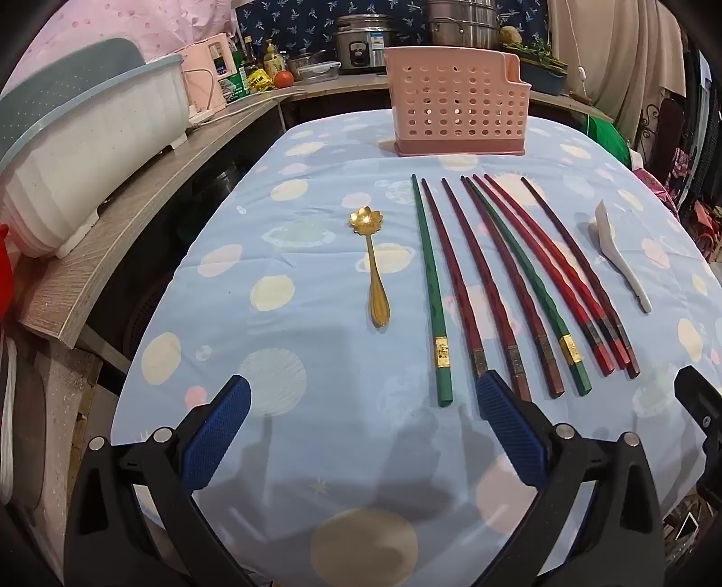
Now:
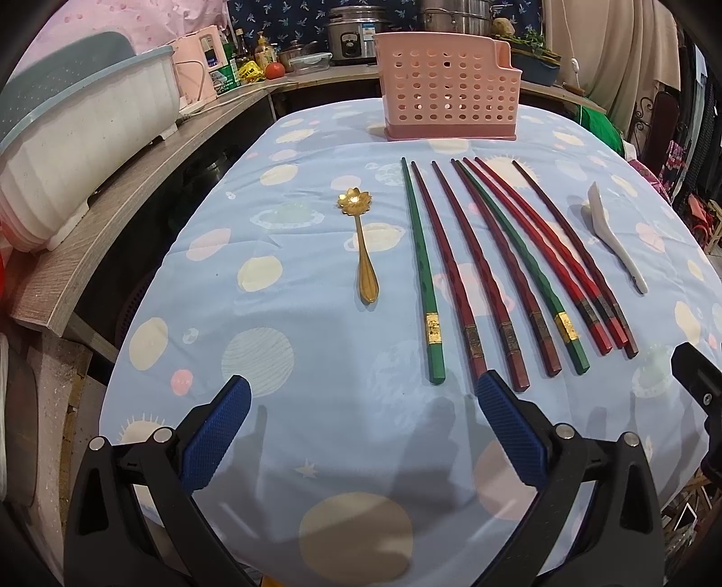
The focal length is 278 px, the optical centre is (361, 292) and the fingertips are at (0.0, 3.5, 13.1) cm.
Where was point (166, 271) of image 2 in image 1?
[178, 286]
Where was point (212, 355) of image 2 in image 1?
[225, 373]
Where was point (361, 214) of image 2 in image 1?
[372, 234]
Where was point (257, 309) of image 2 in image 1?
[270, 330]
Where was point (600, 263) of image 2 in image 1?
[605, 284]
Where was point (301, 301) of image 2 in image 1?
[313, 323]
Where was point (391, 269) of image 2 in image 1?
[402, 292]
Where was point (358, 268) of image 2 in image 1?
[369, 291]
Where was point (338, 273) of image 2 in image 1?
[349, 295]
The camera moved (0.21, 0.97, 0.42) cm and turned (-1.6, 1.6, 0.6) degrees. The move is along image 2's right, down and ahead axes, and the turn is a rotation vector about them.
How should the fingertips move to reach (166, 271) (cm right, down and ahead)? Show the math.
Match in image 1: (178, 286)
Lens distortion: too large to triangulate
Depth: about 21.6 cm
Right of the camera: about -18.5 cm
Down from the camera: about -2.1 cm
From the fingertips = (right, down, depth) - fingertips = (-18.5, -2.1, 21.6) - (0.0, 3.5, 13.1) = (-18.5, -5.6, 8.5) cm
Would the fingertips close on that exact spot? no
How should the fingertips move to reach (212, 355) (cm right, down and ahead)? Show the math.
Match in image 1: (225, 373)
Lens distortion: too large to triangulate
Depth: about 15.6 cm
Right of the camera: about -9.5 cm
Down from the camera: about 4.0 cm
From the fingertips = (right, down, depth) - fingertips = (-9.5, 4.0, 15.6) - (0.0, 3.5, 13.1) = (-9.5, 0.5, 2.5) cm
Would the fingertips close on that exact spot? no
